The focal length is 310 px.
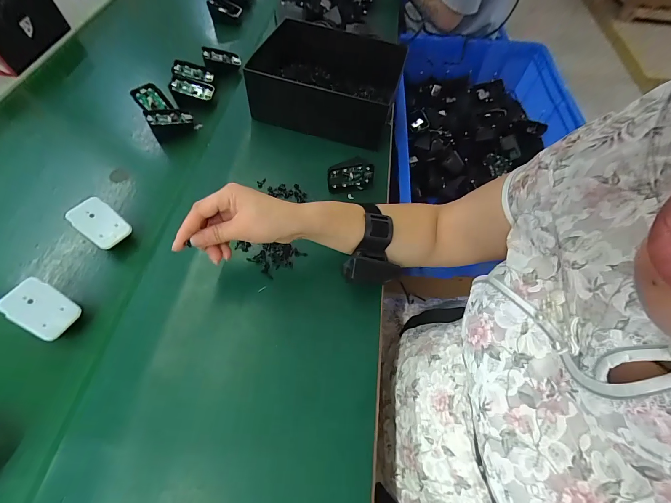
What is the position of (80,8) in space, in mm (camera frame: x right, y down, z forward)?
(-727, -693, 879)

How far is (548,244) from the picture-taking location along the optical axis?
234 mm

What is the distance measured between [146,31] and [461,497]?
145.5 cm

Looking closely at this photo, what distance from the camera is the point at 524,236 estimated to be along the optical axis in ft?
0.859

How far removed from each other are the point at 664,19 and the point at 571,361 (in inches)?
83.93

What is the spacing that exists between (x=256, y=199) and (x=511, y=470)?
0.985 feet

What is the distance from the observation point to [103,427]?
29.7cm

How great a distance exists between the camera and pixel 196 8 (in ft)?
3.517

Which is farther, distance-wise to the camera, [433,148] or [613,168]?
[433,148]

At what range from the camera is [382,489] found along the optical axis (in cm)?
38.5

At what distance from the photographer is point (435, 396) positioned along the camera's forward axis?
0.339m

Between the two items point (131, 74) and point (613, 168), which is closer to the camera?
point (613, 168)

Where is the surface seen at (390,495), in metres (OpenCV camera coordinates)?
(0.066, 0.298, 0.376)

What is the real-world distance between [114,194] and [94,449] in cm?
32.9

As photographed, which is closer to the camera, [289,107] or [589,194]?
[589,194]

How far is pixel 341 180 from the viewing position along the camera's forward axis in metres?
0.460

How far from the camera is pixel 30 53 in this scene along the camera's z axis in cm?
56.8

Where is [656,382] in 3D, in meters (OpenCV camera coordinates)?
(0.151, 0.062, 0.145)

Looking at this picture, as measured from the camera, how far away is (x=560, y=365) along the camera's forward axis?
205mm

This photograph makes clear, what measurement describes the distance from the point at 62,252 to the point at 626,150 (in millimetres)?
572

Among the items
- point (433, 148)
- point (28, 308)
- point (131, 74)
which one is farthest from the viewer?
point (131, 74)

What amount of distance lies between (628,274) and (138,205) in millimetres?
544

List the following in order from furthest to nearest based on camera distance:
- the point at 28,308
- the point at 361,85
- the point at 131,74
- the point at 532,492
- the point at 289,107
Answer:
1. the point at 131,74
2. the point at 361,85
3. the point at 289,107
4. the point at 28,308
5. the point at 532,492
